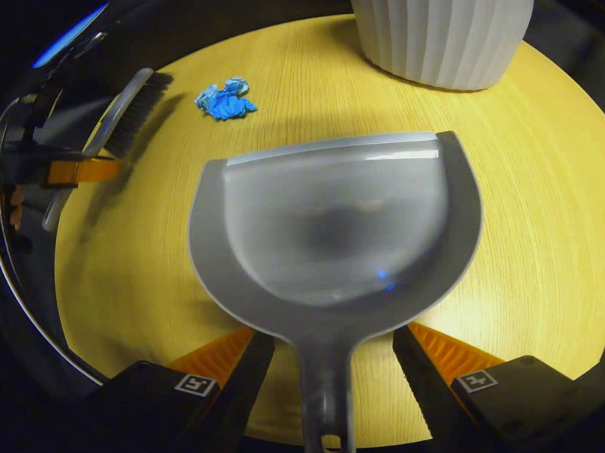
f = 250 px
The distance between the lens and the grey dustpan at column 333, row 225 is 164 millimeters.
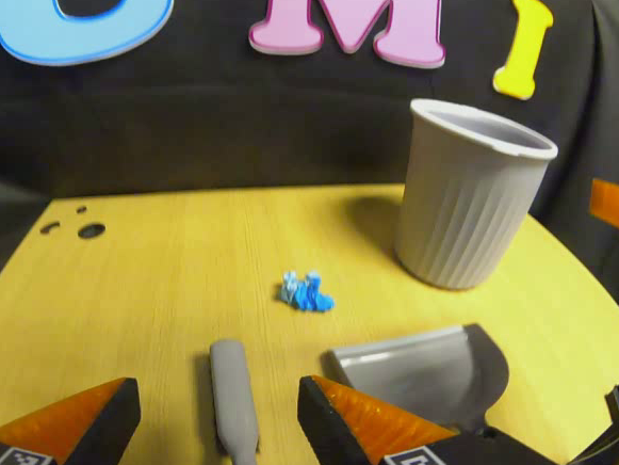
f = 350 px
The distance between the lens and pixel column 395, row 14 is 414 millimeters.
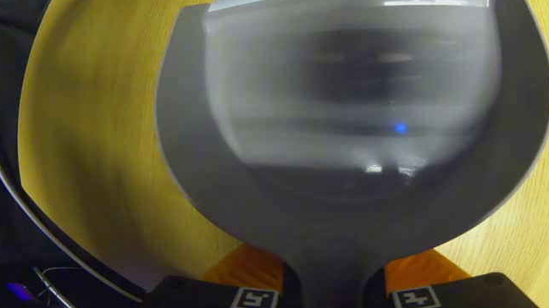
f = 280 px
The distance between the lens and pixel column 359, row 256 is 101 millimeters.
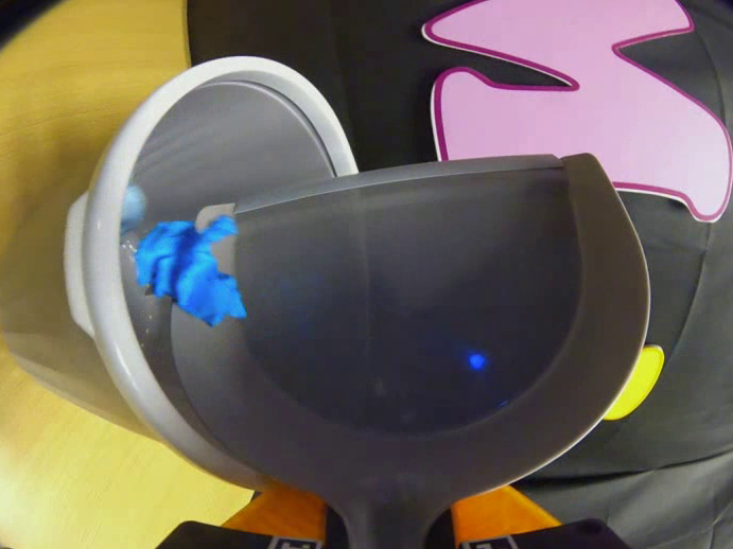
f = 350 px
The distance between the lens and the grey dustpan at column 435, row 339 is 138 millimeters.
